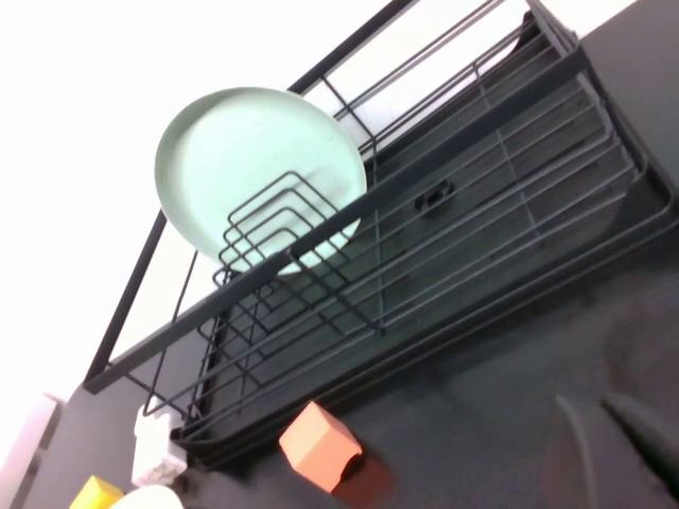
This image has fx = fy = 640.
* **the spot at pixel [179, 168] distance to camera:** 61 centimeters
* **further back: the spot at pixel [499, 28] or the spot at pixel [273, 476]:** The spot at pixel [499, 28]
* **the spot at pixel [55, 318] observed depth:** 83 centimeters
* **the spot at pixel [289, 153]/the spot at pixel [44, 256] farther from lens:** The spot at pixel [44, 256]
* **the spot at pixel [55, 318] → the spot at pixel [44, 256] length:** 10 centimeters
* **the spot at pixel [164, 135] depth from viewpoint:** 58 centimeters
